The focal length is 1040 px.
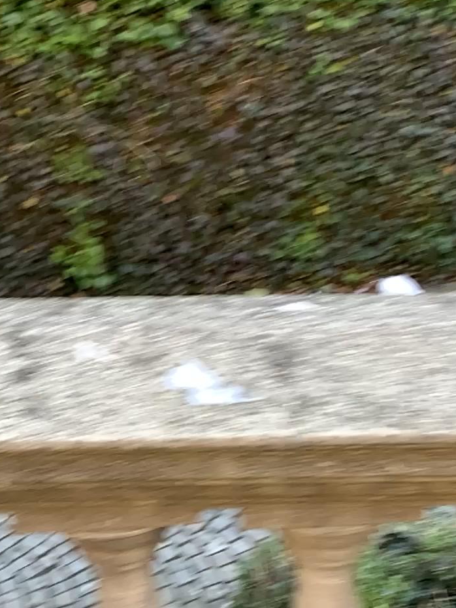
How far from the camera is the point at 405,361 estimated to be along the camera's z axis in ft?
3.62

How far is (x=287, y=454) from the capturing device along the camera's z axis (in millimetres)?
1017

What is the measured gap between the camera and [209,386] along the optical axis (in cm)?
106

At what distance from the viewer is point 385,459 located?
102cm

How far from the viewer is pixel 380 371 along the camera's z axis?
109cm

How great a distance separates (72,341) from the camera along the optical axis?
3.74 feet

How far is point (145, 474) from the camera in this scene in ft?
3.41
